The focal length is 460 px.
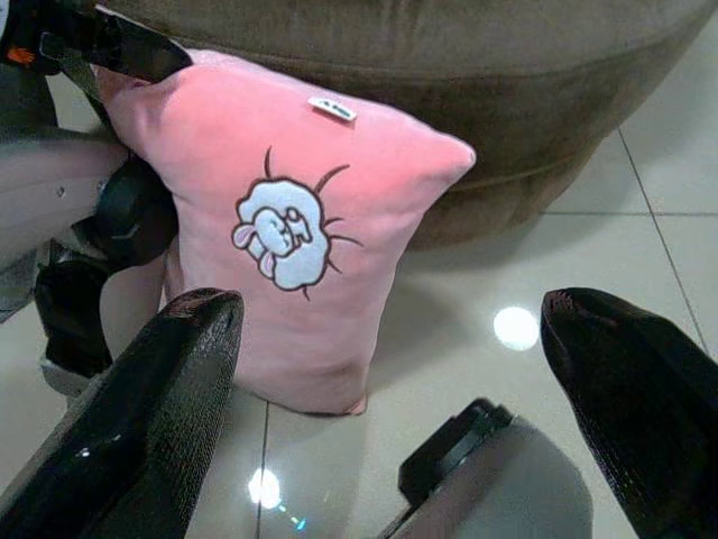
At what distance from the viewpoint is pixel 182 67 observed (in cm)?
29.7

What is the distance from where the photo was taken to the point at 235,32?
31.4cm

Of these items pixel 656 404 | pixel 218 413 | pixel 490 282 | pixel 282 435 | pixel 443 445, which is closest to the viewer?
pixel 656 404

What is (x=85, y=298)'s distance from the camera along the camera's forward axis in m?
0.368

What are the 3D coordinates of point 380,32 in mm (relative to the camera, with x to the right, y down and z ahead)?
(17, -160, 312)

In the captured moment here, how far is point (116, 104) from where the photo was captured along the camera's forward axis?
30.7cm

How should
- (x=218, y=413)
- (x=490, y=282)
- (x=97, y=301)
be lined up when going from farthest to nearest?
1. (x=490, y=282)
2. (x=97, y=301)
3. (x=218, y=413)

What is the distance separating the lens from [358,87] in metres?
0.329

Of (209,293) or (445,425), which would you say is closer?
(209,293)

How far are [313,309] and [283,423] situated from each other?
26.6cm

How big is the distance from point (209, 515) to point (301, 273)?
354 millimetres

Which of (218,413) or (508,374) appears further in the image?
(508,374)

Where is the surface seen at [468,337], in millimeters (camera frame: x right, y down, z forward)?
(150, 96, 607)

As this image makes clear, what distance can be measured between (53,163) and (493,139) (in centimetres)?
33.1

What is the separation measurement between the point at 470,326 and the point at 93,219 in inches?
18.16

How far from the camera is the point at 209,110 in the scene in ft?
0.942

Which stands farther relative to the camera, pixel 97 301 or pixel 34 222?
pixel 97 301

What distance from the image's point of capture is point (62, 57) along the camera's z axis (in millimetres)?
253

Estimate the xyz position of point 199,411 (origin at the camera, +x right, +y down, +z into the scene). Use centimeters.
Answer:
(-2.7, 2.5, 7.7)

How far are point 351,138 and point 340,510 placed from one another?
41.9 cm

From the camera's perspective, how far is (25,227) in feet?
0.904

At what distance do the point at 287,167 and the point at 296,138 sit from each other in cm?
1.9

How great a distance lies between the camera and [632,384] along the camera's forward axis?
7.3 cm
